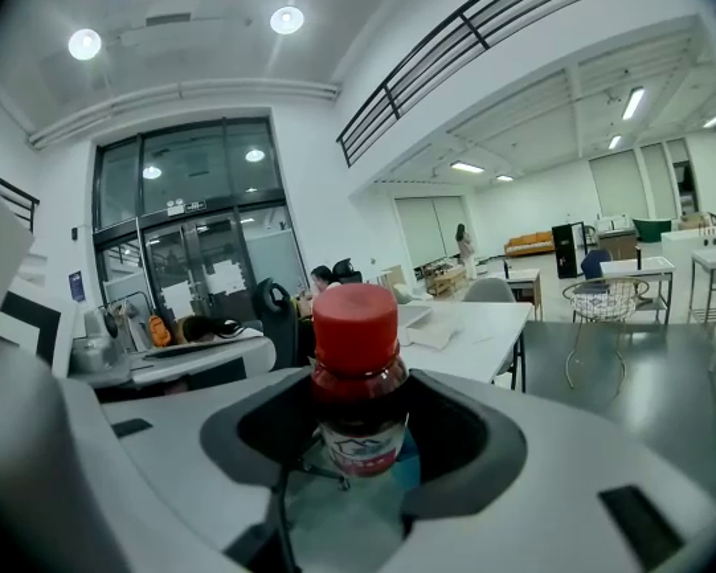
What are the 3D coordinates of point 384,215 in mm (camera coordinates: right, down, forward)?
(557, -1516, 4051)

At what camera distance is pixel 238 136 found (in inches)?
112.51

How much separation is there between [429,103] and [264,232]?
307.6 cm

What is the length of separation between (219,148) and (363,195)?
288.5 cm

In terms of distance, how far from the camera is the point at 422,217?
15.795ft

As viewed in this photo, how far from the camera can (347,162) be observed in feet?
11.59

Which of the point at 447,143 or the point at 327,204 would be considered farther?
the point at 327,204

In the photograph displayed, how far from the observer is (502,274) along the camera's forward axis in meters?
1.96

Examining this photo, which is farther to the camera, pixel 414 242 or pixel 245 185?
pixel 414 242

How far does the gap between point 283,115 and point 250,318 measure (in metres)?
3.75

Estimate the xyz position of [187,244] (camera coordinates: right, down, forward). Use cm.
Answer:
(-265.9, -61.7, 254.2)

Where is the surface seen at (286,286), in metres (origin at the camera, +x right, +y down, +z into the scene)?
(-1.241, 0.008, 3.383)

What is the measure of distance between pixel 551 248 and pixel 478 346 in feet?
20.54

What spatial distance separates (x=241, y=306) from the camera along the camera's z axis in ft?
9.85

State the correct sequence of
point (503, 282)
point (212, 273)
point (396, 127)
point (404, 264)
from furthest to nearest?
point (404, 264) > point (212, 273) > point (396, 127) > point (503, 282)

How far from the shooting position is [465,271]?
14.864 ft

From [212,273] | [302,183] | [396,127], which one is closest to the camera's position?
[396,127]

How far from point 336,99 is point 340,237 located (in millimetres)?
3059

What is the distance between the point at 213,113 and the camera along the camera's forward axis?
2.37 meters

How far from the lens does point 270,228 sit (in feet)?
10.63

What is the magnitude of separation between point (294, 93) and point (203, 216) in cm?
293.6

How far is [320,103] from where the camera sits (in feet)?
10.66

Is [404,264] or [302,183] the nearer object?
[302,183]
